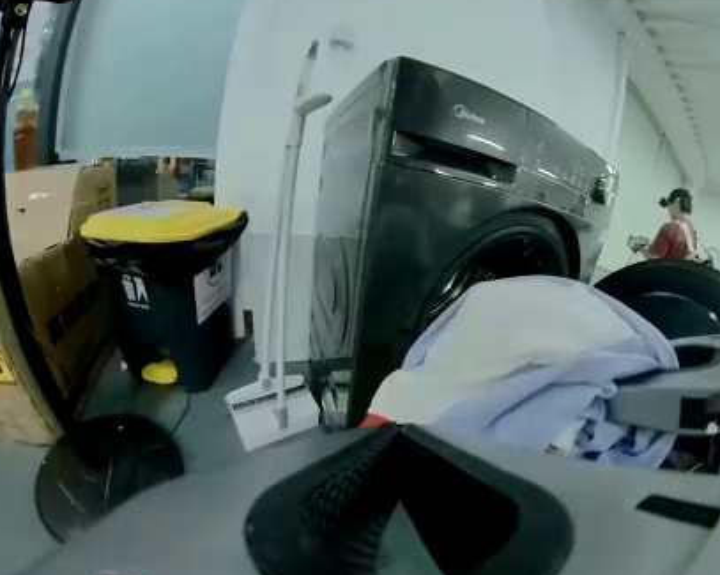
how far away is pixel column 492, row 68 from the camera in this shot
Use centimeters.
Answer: The depth is 94.5 centimeters.
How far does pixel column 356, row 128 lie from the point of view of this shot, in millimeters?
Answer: 381 millimeters or so.
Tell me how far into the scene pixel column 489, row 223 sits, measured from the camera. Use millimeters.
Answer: Roughly 359 millimeters.
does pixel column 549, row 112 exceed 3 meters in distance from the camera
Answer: No
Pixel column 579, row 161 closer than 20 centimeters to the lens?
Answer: No
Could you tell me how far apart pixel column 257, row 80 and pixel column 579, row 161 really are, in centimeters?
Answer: The distance is about 96.2 centimeters.
